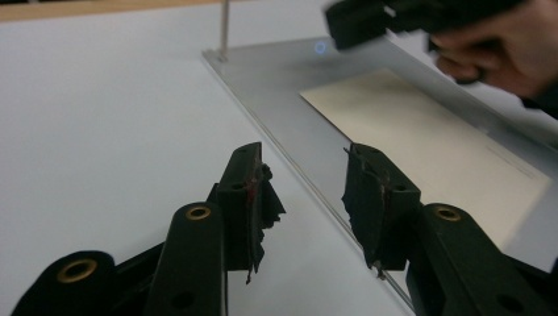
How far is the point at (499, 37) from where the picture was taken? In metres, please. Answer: Somewhere near 0.200 metres.
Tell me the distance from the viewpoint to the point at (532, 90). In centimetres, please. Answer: Its depth is about 22.8 centimetres.
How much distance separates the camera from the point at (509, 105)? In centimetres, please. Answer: Close to 32.9 centimetres.
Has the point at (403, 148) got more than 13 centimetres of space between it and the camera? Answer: Yes
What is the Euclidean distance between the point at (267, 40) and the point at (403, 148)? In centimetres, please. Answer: Just about 19.3 centimetres.
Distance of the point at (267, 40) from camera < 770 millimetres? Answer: Yes
